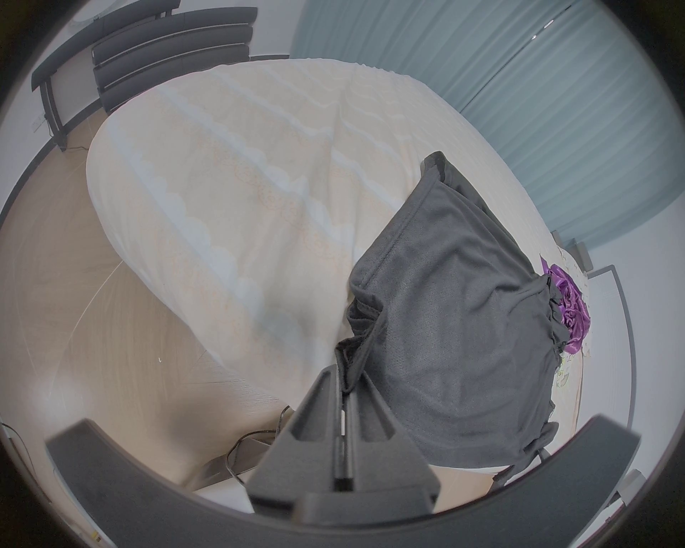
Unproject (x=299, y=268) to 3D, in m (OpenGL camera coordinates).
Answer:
(-0.027, 0.004, -0.118)

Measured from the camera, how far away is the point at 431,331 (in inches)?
5.33

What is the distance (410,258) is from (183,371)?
587 mm

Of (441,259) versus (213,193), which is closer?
(213,193)

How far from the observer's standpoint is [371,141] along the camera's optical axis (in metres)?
0.20

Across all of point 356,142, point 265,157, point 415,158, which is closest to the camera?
point 265,157

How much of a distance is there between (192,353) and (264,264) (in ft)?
1.62

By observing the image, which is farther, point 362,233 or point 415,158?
point 415,158

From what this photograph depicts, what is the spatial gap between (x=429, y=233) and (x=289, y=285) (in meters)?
0.14

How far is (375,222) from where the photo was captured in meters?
0.16

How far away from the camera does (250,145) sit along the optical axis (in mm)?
131

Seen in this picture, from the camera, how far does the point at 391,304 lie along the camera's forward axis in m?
0.13

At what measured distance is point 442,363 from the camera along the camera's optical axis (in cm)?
12.9

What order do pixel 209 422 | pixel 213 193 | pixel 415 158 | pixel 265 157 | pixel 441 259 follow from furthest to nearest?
pixel 209 422, pixel 415 158, pixel 441 259, pixel 265 157, pixel 213 193

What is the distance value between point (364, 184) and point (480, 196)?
0.23 meters

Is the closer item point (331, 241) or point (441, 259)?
point (331, 241)

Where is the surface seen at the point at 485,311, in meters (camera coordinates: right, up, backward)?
(0.161, -0.042, -0.173)

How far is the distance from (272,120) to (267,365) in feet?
0.72

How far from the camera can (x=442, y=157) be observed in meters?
0.24

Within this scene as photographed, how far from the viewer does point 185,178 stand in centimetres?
10.1

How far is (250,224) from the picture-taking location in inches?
4.44

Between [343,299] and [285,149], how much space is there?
0.459ft

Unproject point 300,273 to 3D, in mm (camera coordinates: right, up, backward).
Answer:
(-26, 0, -117)
